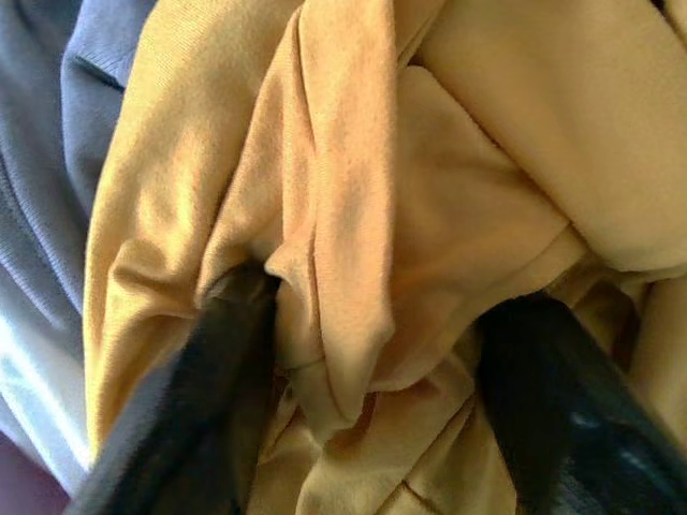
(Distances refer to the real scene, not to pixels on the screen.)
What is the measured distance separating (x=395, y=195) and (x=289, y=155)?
21 millimetres

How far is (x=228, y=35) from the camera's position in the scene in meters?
0.073

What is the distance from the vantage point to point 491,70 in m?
0.066

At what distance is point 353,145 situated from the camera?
0.063 m

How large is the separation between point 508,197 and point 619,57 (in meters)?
0.025

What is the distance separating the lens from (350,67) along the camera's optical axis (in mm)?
62

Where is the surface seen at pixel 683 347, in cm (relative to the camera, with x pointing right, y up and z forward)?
(6.1, -1.7, 7.7)

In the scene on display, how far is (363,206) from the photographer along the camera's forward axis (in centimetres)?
6.4

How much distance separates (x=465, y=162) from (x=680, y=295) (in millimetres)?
46

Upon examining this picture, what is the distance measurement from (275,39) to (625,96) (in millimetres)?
55

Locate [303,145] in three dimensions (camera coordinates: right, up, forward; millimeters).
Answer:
(-6, 17, 70)

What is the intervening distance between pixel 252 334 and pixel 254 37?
0.049m

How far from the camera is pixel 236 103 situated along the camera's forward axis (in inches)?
3.04

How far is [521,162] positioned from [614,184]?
0.046 ft

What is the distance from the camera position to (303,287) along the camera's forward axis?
0.073 metres

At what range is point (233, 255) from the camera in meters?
0.084

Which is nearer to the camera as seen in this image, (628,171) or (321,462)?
(628,171)

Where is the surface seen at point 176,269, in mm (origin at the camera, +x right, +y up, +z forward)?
(-33, -4, 86)

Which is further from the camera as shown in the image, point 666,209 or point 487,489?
point 487,489

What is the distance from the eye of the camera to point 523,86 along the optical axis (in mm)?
66
